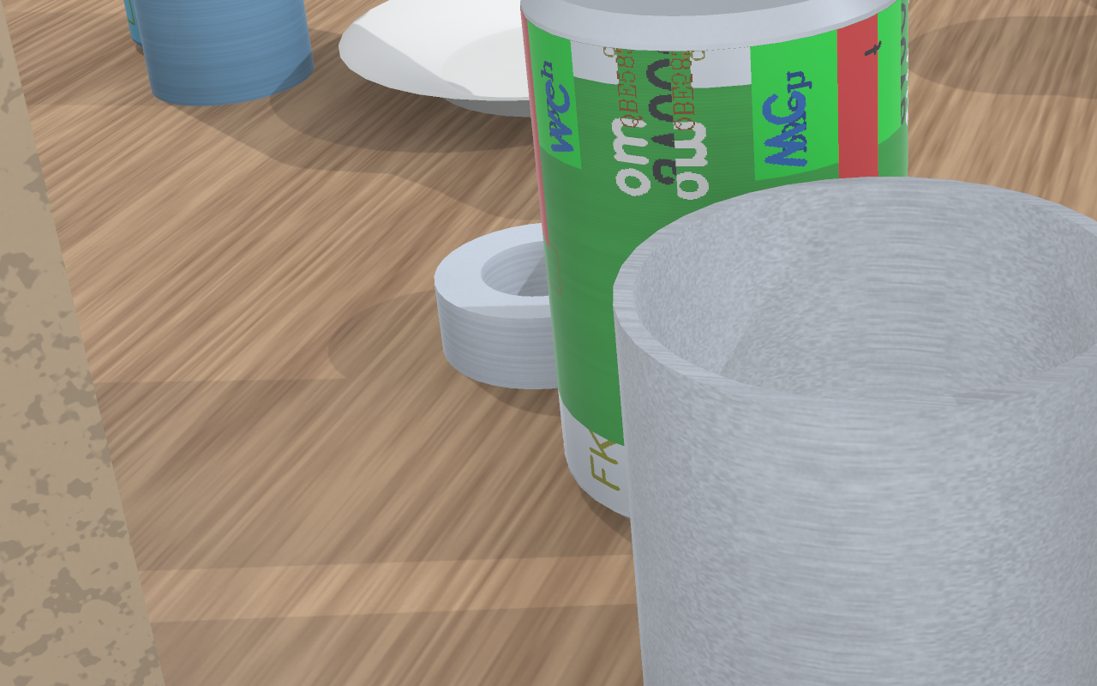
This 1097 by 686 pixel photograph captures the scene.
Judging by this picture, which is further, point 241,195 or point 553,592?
point 241,195

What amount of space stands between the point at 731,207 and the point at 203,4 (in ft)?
1.185

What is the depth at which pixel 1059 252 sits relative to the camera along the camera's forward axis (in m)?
0.281

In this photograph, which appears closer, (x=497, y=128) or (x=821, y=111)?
(x=821, y=111)

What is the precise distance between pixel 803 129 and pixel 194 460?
0.555 ft

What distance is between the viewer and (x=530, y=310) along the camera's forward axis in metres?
0.417

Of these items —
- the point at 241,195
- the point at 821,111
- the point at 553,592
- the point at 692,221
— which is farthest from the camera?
the point at 241,195

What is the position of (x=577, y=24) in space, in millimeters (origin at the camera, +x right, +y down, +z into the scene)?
(5, -57, 318)

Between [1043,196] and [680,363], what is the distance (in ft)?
0.912

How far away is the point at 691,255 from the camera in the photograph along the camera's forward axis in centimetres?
29.0

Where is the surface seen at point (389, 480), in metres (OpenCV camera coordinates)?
(-0.035, 0.030, 0.391)

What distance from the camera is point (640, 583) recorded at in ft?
0.920

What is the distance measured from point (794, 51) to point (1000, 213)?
0.048 m

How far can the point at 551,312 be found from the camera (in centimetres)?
36.7

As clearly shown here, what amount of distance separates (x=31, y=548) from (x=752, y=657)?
0.103 metres

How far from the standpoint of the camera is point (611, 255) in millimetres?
334

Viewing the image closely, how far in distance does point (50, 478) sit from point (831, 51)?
15.8 cm

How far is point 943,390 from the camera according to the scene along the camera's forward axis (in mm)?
310

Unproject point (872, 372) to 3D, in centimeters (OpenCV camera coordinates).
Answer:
(5.7, 0.5, 31.3)

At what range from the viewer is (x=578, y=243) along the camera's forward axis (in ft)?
1.117

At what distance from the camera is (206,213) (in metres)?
0.537

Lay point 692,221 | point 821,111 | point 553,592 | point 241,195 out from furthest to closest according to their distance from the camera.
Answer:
1. point 241,195
2. point 553,592
3. point 821,111
4. point 692,221
